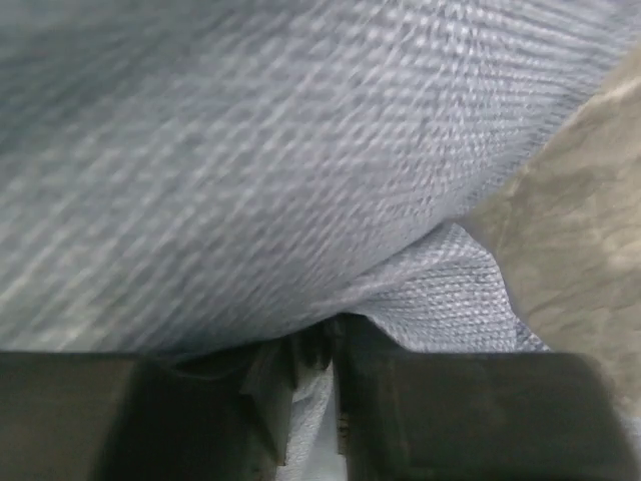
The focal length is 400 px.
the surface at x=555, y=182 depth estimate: 7.6 in.
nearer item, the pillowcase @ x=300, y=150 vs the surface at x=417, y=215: The pillowcase @ x=300, y=150.
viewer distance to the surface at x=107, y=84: 2.1 in.
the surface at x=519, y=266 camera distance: 7.9 in.
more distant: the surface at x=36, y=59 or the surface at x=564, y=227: The surface at x=564, y=227.
